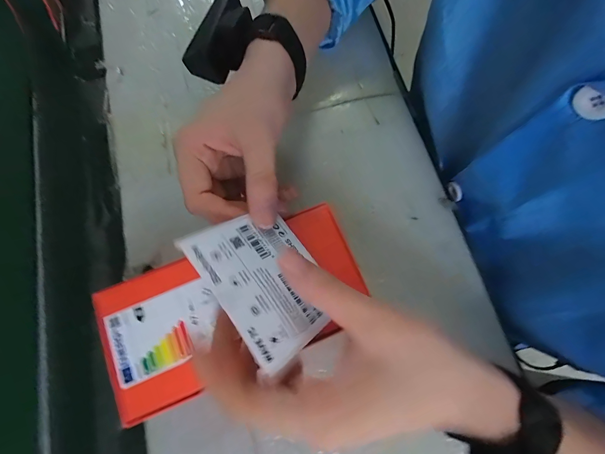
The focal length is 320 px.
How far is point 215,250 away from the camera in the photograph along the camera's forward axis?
0.172m

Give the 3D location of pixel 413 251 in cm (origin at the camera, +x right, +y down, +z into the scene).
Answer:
(10.2, 2.3, 29.2)

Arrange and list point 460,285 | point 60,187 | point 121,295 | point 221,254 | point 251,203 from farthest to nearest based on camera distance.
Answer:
point 60,187
point 460,285
point 121,295
point 251,203
point 221,254

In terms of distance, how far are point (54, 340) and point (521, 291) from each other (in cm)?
39.9

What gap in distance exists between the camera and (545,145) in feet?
0.649

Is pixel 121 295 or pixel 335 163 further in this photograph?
pixel 335 163

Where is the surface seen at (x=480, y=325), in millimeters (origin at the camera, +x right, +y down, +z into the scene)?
(148, 82, 261)

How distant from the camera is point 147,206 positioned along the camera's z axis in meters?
0.304

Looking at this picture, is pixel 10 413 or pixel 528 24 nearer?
pixel 528 24

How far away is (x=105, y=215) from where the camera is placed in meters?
0.300

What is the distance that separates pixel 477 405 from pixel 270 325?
11.6 cm

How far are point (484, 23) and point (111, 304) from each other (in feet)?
1.068

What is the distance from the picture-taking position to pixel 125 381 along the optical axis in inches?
8.09

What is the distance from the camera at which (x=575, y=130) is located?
18.1 centimetres

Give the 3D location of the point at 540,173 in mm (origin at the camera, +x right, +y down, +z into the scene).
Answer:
(156, -35, 206)

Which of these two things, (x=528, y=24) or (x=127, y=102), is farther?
(x=127, y=102)

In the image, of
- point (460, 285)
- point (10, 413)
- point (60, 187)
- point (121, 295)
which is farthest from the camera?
point (10, 413)

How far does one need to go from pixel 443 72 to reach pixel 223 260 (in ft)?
0.792

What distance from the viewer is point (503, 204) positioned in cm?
24.3

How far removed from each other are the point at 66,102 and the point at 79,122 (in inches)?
1.13

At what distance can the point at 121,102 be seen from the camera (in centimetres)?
33.5

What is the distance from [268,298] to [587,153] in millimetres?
199

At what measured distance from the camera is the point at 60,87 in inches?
13.41
